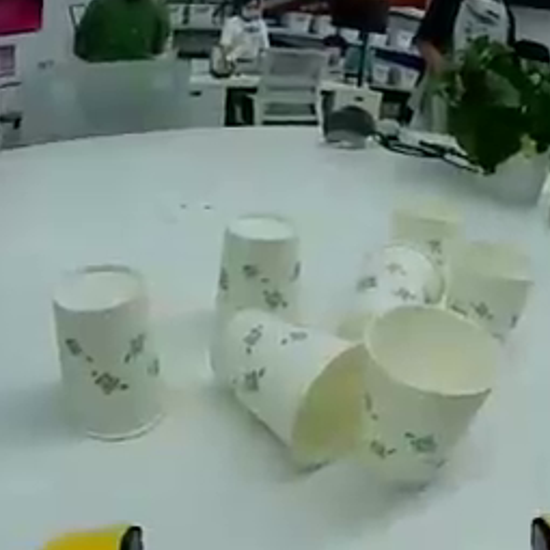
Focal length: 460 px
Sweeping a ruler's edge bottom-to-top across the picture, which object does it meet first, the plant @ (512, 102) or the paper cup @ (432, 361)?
the paper cup
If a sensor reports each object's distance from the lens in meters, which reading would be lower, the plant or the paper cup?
the paper cup
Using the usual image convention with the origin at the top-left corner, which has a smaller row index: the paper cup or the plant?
the plant
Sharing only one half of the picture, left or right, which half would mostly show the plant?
right
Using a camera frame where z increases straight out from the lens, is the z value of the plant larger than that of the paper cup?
yes
